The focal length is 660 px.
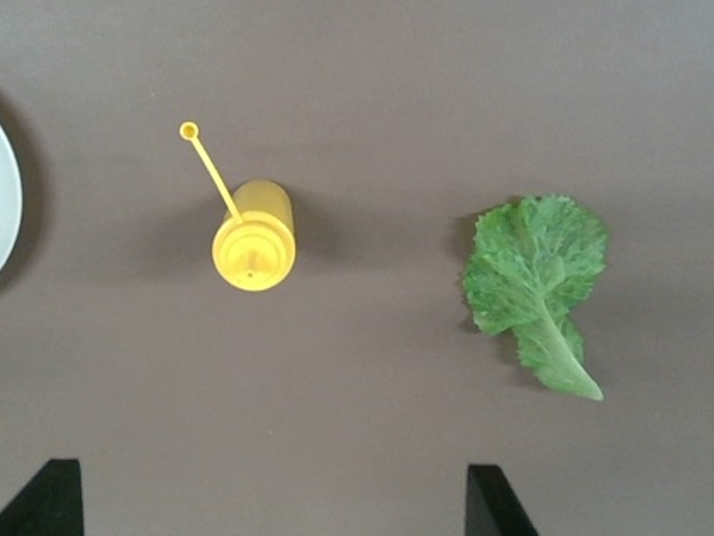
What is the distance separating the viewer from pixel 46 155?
487 mm

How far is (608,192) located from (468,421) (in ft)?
0.732

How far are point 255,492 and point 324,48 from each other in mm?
379

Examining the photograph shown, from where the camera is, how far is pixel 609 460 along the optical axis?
23.45 inches

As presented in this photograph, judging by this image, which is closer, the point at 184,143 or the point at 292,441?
the point at 184,143

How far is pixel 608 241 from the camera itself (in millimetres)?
540

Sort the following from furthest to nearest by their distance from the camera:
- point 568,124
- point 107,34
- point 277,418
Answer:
point 277,418 → point 568,124 → point 107,34

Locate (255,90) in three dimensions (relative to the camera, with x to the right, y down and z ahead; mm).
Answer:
(-77, -134, 487)

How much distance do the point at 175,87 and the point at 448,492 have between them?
414 mm

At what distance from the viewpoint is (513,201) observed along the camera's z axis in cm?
52.5

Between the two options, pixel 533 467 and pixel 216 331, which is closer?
pixel 216 331

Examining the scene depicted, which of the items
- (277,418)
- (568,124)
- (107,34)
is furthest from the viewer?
(277,418)

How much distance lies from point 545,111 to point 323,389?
287 mm

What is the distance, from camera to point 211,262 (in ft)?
1.706

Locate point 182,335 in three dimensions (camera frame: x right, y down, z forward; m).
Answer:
(-0.144, 0.055, 0.535)

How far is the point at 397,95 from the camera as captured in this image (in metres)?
0.496

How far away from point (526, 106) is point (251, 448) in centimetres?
36.2

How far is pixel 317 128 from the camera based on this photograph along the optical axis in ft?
1.634

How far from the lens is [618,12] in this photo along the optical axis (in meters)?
0.492

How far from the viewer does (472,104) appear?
502 mm

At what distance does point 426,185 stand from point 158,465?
330 millimetres

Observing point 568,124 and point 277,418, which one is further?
point 277,418

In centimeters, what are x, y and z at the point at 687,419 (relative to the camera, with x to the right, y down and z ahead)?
(28.8, 13.2, 59.0)
